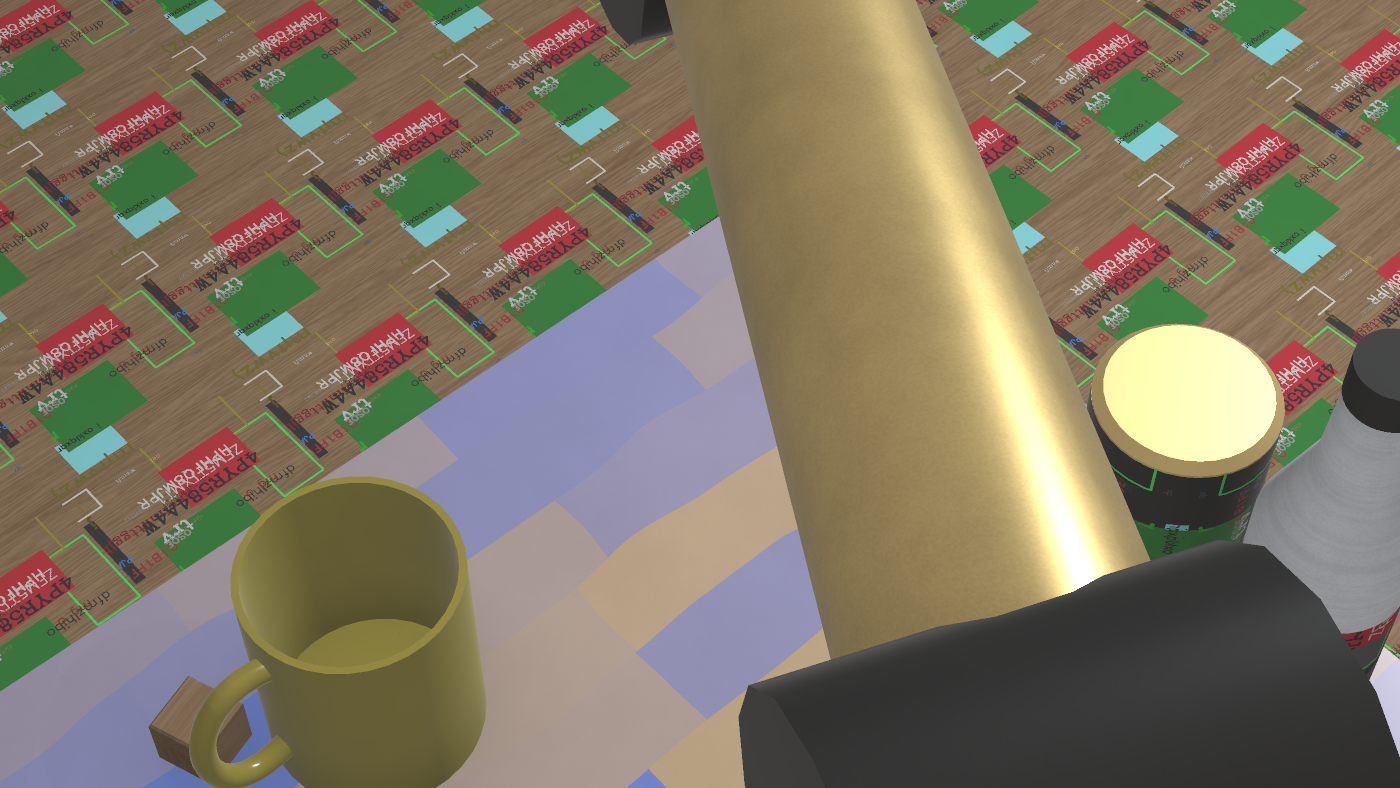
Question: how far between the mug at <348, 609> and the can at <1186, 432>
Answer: Looks like 34 centimetres.

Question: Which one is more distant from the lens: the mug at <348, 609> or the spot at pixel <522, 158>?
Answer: Looks like the spot at pixel <522, 158>.

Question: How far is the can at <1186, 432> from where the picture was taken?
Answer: 91 centimetres or so.

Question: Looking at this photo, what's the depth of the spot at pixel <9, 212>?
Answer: Looks like 219 centimetres.

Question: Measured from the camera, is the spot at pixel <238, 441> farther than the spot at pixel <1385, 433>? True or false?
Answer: True

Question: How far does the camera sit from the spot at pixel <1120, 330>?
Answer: The camera is 210 centimetres from the spot at pixel <1120, 330>.

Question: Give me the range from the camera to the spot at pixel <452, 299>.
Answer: Looks like 212 centimetres.

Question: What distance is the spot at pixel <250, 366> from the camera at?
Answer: About 208 centimetres from the camera.

